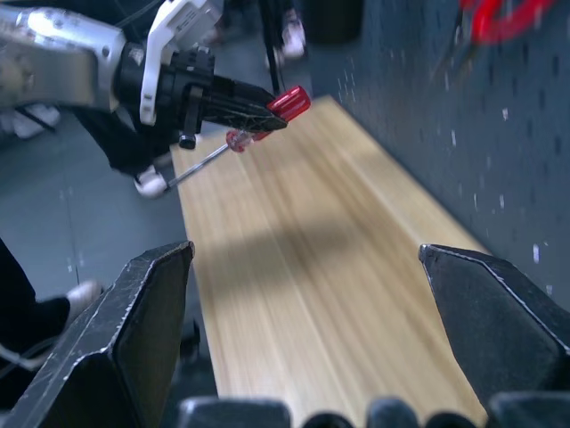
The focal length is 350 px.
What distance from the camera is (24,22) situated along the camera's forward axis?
0.823ft

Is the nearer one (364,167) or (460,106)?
(460,106)

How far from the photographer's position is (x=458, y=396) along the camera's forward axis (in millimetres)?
256

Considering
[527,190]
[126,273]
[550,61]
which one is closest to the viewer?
[126,273]

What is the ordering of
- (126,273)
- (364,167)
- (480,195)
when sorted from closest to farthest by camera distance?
(126,273) < (480,195) < (364,167)

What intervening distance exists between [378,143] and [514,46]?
0.247m

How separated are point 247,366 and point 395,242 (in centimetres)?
19.4

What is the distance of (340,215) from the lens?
40.7 cm

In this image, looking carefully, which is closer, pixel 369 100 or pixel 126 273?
pixel 126 273

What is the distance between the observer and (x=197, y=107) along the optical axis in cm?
28.5

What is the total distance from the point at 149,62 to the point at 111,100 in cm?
5.1

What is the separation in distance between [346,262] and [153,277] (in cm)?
30.0

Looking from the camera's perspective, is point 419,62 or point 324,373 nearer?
point 324,373

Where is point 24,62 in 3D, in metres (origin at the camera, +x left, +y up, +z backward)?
(0.187, 0.109, -0.251)

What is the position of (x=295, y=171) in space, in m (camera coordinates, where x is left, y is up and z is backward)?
(-0.018, 0.057, -0.479)

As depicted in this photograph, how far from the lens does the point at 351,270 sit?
0.350 m

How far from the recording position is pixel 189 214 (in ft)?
1.446

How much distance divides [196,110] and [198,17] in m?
0.068

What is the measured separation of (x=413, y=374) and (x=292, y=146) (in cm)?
34.8

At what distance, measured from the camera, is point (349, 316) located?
31.4 centimetres

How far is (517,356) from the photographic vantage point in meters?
0.067

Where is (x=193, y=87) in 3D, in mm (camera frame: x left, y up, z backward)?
(71, 101, -281)

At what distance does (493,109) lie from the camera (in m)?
0.284
